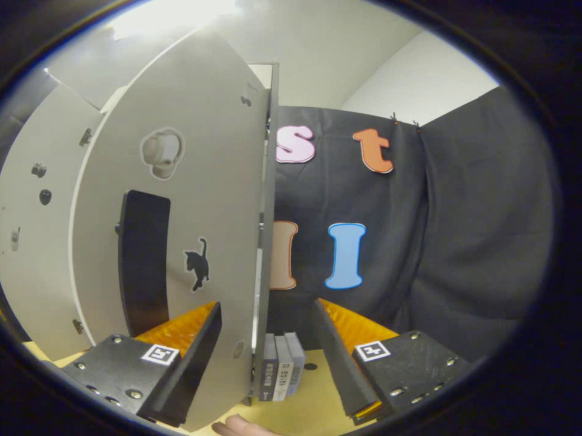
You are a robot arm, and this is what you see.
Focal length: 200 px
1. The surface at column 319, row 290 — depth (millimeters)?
Maybe 768 millimeters.
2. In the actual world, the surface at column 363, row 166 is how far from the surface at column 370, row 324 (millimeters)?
Estimated: 845 millimeters.
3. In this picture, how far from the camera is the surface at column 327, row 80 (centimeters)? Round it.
The depth is 144 centimeters.
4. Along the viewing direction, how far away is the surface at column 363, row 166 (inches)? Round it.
That's 32 inches.
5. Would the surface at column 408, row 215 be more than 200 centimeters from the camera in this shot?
No
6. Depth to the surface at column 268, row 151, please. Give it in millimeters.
Estimated at 294 millimeters.
